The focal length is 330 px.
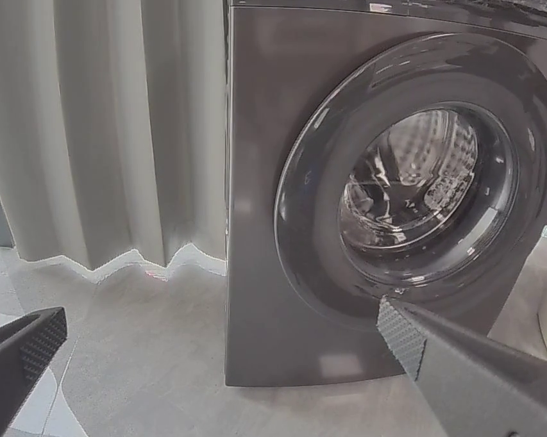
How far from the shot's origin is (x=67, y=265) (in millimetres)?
948

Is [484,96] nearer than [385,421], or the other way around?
[484,96]

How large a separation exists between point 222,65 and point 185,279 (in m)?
0.622

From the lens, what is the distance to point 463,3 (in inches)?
13.60

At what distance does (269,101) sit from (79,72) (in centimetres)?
55.5

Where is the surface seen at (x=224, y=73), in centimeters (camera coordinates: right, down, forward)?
(-10.8, -33.6, 72.0)

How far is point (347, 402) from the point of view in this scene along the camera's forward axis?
696 mm

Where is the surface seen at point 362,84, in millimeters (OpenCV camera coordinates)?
(106, -148, 359)

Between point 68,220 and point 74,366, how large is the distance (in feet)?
1.327

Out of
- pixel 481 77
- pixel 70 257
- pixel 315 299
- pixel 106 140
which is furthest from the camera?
pixel 70 257

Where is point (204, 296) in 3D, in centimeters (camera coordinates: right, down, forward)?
(-18.8, 22.4, 93.3)

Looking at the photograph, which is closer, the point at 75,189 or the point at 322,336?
the point at 322,336

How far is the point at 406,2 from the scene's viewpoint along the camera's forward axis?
1.115 feet

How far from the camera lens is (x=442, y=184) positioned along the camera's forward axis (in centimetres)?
59.5

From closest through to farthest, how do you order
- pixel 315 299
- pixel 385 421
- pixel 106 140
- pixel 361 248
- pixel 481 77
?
1. pixel 481 77
2. pixel 315 299
3. pixel 361 248
4. pixel 385 421
5. pixel 106 140

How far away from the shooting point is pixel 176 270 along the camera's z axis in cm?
101.3

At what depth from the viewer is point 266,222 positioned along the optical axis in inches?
18.71

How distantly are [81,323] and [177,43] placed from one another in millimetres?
758

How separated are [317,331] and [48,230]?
817mm

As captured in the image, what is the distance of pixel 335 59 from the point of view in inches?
14.56

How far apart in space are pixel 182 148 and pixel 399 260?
0.581 m

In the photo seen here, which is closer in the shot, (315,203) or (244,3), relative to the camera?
(244,3)

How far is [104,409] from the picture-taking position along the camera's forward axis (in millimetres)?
605
